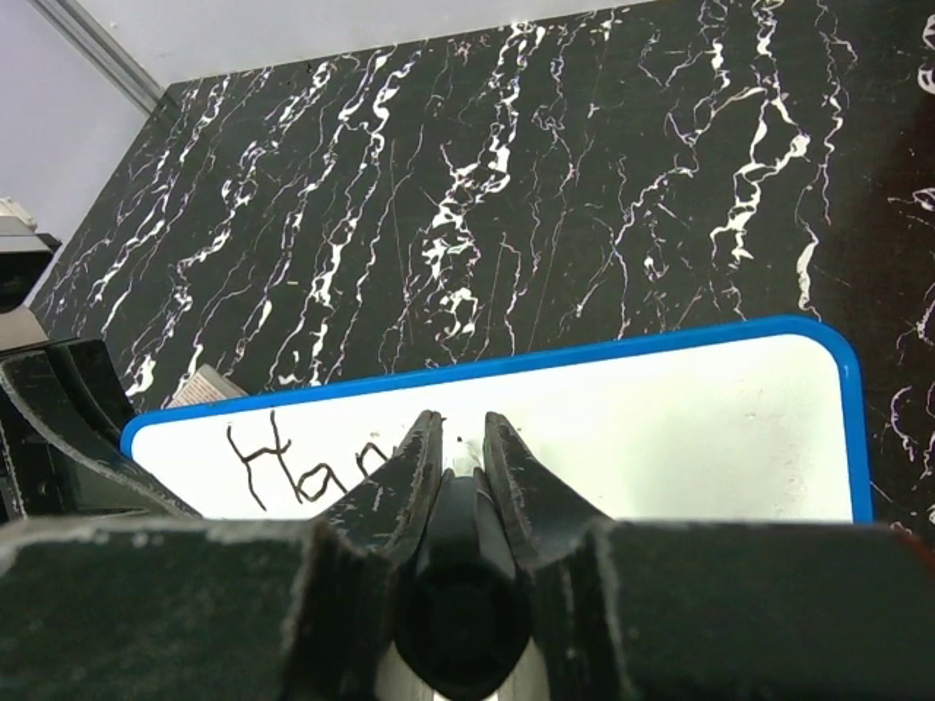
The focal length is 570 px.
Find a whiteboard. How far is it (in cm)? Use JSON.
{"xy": [732, 422], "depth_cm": 19.1}
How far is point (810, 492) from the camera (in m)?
0.190
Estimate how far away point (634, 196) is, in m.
0.415
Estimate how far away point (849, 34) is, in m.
0.415
